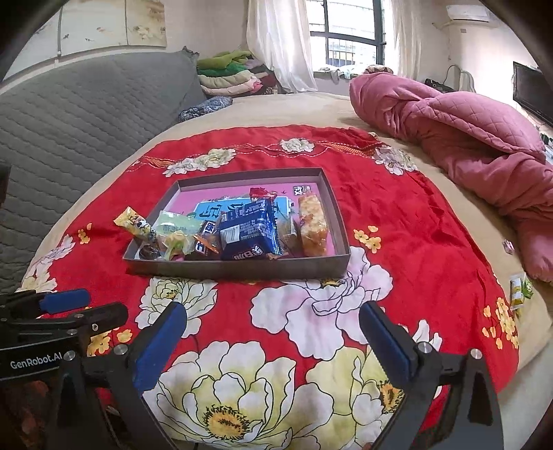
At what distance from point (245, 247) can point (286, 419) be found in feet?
0.560

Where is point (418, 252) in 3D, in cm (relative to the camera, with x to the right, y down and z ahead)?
(20.6, 1.5, 25.2)

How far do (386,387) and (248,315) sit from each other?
0.517 ft

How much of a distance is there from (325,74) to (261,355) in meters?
3.085

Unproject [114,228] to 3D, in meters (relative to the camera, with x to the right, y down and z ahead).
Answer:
(-0.326, -0.027, 0.342)

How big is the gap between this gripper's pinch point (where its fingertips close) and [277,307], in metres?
0.095

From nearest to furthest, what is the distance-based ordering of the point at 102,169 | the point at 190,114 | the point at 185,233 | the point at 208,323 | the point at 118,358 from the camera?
the point at 118,358 < the point at 208,323 < the point at 185,233 < the point at 102,169 < the point at 190,114

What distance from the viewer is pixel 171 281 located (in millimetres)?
248

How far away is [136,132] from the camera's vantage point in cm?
77.4

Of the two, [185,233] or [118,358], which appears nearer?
[118,358]

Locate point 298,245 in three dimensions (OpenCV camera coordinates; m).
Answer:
(0.029, 0.004, 0.251)

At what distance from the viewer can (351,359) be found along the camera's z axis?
16.3 cm

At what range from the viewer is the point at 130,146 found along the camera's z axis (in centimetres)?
74.6

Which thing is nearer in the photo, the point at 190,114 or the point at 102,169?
the point at 102,169

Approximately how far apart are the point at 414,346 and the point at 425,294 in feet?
0.590

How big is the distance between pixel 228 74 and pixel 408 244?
1966mm

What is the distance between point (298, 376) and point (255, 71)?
2533 millimetres

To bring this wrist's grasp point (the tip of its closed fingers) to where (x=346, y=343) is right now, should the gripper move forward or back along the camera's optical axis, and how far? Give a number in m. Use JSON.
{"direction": "forward", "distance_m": 0.047}

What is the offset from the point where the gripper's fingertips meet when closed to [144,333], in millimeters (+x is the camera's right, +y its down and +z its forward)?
(-58, 3, -55)

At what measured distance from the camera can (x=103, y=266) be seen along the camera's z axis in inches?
10.47

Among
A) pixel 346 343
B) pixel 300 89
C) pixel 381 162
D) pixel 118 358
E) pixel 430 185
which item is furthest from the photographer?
pixel 300 89

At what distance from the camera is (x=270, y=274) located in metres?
0.243

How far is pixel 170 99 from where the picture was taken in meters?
1.013

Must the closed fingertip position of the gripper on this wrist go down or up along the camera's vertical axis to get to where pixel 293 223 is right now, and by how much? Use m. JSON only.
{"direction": "up", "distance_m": 0.060}

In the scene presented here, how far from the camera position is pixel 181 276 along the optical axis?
0.253m

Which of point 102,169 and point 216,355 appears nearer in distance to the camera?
point 216,355

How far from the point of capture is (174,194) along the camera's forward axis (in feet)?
1.292
